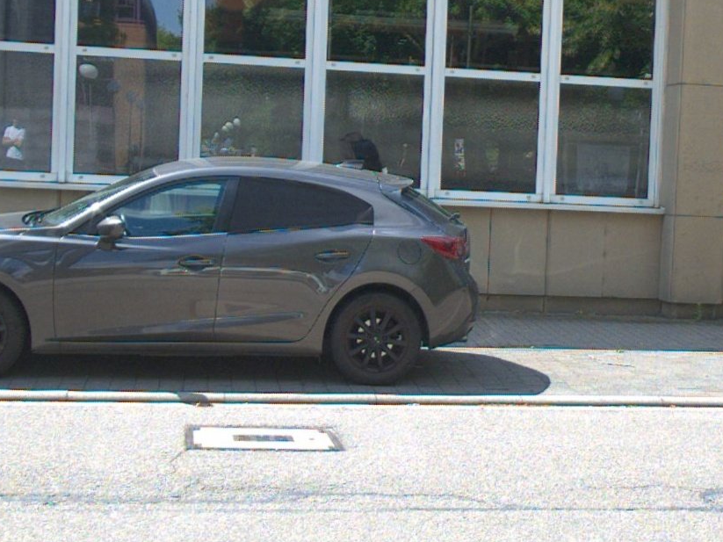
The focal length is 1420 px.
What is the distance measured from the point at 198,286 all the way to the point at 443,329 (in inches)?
67.4

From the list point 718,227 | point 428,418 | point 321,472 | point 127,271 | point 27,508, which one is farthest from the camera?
point 718,227

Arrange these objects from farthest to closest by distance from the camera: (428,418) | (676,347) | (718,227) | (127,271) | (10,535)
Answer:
(718,227), (676,347), (127,271), (428,418), (10,535)

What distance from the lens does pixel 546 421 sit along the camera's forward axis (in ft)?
29.2

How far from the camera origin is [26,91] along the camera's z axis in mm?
13622

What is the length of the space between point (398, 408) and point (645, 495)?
107 inches

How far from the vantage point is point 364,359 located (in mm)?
9973

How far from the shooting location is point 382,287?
10057 mm

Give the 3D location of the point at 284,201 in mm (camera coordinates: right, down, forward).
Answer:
(-533, -461, 9941)

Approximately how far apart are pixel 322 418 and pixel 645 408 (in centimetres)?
234

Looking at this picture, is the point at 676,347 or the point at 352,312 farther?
the point at 676,347

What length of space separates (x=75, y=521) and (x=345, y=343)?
410 cm

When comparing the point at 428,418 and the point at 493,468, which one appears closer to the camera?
the point at 493,468

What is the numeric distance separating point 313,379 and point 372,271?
869 mm

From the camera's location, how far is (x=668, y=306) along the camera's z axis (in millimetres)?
14215

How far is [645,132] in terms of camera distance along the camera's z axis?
15311 millimetres

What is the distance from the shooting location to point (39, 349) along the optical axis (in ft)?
31.8

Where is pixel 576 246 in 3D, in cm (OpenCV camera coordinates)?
(215, -23, 1411)

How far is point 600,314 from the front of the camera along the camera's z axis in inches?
556

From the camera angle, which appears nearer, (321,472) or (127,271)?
(321,472)

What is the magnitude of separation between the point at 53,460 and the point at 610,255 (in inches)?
313

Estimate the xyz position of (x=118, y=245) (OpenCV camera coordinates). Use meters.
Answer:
(-1.63, -0.17, 9.72)

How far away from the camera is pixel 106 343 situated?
31.9 feet
